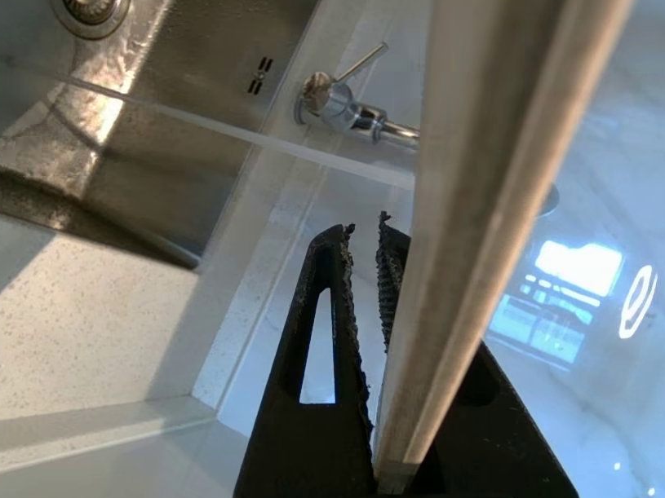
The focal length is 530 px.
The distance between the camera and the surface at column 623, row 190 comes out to 0.61 m.
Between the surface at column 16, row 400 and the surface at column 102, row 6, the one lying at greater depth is the surface at column 102, row 6.
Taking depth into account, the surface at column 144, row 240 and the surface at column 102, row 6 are 0.25 m apart.
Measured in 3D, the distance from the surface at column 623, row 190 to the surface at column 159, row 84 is 0.55 m.
